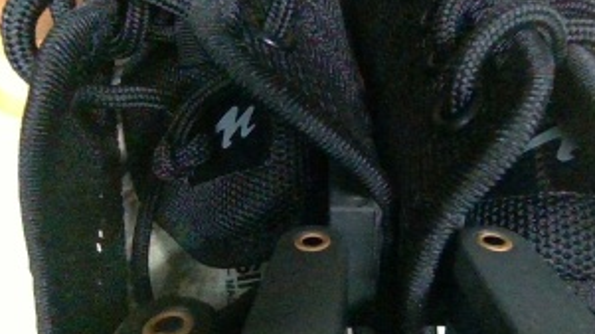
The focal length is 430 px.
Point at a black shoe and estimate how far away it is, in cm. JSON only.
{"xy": [196, 109], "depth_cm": 9.7}
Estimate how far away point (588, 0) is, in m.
0.09
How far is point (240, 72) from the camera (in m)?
0.08
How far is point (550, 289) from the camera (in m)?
0.06
